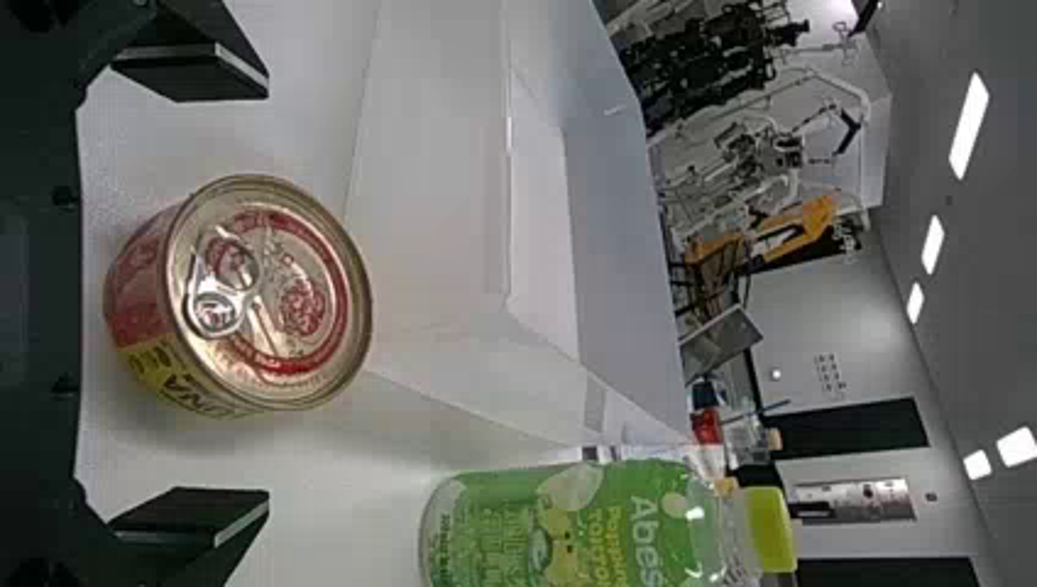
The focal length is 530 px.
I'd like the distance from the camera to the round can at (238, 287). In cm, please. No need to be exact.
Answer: 16
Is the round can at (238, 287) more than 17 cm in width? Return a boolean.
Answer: false
